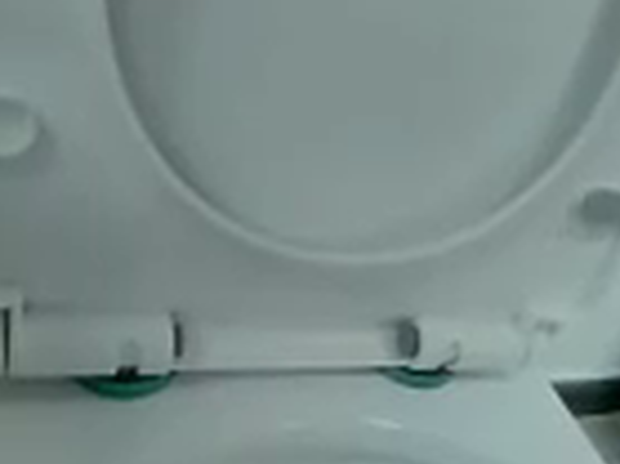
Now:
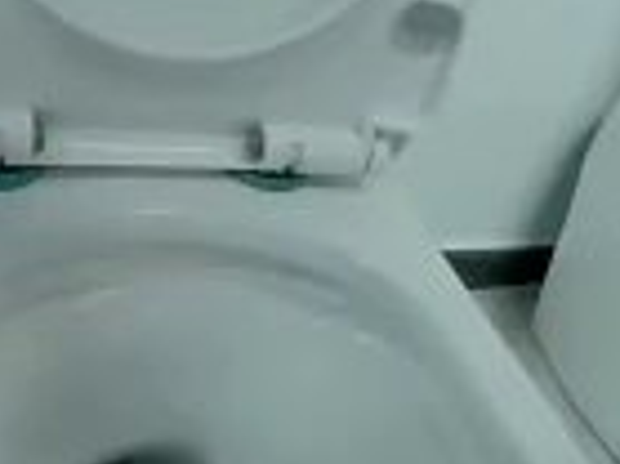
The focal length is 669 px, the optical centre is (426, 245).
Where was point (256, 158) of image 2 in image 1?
[408, 355]
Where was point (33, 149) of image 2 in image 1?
[170, 357]
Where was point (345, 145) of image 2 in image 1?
[503, 339]
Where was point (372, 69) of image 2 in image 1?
[540, 258]
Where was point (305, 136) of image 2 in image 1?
[464, 332]
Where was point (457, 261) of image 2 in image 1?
[568, 394]
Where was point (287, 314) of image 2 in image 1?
out of view
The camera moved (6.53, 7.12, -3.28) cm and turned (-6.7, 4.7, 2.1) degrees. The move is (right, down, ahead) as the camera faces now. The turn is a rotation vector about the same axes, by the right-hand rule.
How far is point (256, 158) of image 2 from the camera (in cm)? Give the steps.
Same point in image 1: (408, 355)
Lens distortion: small
Without the rotation = (408, 355) rotated by (6.7, -4.7, -2.1) degrees = (356, 278)
Shift in y = 278 - 158 = 120 px
Pixels from centre = 278 - 245 = 33 px
Depth = (focal length * move down - pixels from centre * move ahead) / shift = (669 * 7.12 - 33 * (-3.28)) / 120 = (4763.28 - (-108.24)) / 120 = 4871.52 / 120 = 40.6 cm
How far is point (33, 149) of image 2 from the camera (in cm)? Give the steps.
Same point in image 1: (170, 357)
Lens distortion: too large to triangulate
Depth ~ 31.9 cm
